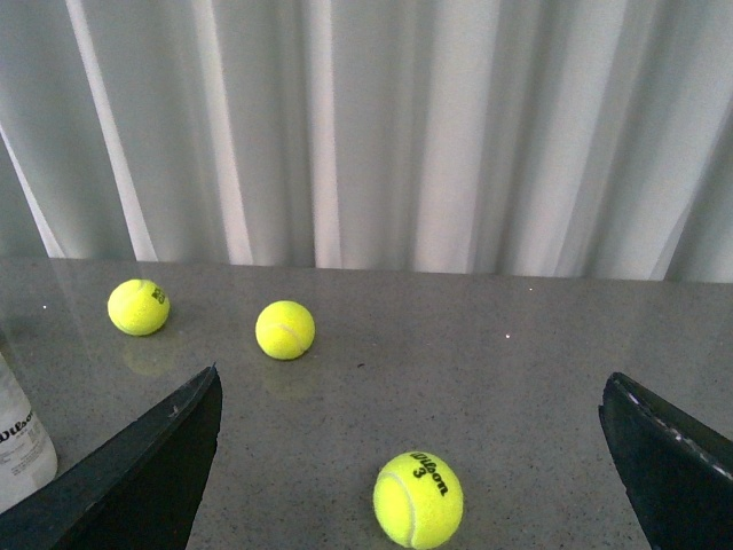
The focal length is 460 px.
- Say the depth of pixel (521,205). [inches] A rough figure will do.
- Around 27 inches.
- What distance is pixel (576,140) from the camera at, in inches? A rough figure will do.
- Its depth is about 24 inches.
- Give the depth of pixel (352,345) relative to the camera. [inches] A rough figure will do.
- Somewhere near 22 inches.
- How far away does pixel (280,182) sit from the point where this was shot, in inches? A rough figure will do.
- Its depth is about 27 inches.
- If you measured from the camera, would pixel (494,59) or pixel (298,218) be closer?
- I'd say pixel (494,59).
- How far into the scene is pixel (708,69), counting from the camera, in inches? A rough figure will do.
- About 22 inches.
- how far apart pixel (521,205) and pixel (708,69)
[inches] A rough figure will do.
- Roughly 11 inches.
